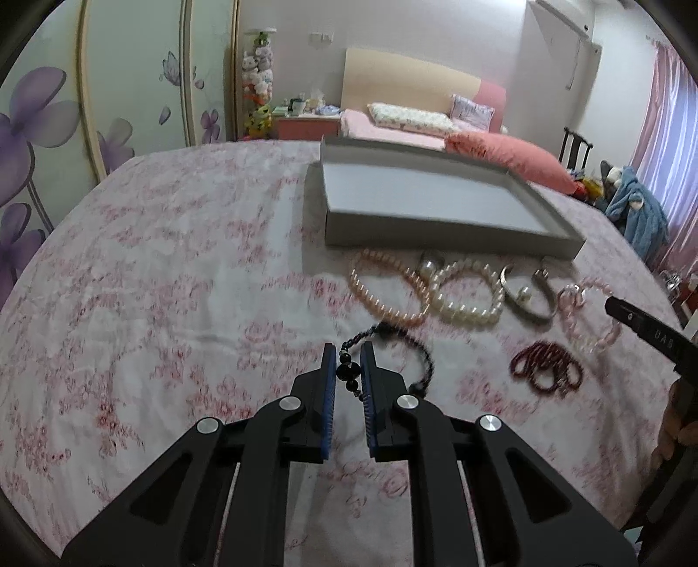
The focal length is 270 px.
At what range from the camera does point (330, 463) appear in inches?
4.31

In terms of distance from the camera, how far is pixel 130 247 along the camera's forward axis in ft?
0.636

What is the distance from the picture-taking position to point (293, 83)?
66.32 inches

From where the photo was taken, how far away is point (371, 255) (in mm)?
211

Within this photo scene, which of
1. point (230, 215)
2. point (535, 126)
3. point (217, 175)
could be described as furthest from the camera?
point (535, 126)

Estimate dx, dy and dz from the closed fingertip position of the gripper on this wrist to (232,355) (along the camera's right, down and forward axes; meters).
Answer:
(-0.067, 0.007, 0.013)

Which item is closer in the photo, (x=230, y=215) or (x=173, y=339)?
(x=173, y=339)

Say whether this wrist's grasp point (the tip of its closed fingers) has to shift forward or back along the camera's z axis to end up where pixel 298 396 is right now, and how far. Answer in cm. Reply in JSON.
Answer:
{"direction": "back", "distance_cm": 5.2}

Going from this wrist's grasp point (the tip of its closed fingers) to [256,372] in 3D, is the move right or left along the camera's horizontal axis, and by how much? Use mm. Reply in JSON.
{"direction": "left", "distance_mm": 51}

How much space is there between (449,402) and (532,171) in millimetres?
1432

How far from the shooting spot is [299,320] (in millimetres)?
166

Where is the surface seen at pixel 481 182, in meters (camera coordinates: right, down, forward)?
(0.217, -0.165, 0.378)

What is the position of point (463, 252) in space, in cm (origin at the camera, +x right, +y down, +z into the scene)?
(10.9, -2.9, 23.7)

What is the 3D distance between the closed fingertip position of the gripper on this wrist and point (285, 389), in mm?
40

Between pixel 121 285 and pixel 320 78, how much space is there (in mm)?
2234

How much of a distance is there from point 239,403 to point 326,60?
7.621 feet

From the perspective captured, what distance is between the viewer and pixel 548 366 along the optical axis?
156 mm

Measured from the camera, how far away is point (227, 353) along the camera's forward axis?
143 millimetres

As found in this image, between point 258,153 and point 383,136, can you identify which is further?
point 383,136

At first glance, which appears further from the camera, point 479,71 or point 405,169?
point 479,71

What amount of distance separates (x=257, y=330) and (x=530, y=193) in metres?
0.427

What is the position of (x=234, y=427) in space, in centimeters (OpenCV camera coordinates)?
(-3.3, 4.2, 6.6)

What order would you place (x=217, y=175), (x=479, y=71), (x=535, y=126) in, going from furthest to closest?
(x=535, y=126) → (x=479, y=71) → (x=217, y=175)

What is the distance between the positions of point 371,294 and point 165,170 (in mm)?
363

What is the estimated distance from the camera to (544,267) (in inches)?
9.60

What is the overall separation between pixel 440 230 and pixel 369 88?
2127 millimetres

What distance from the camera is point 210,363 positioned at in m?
0.137
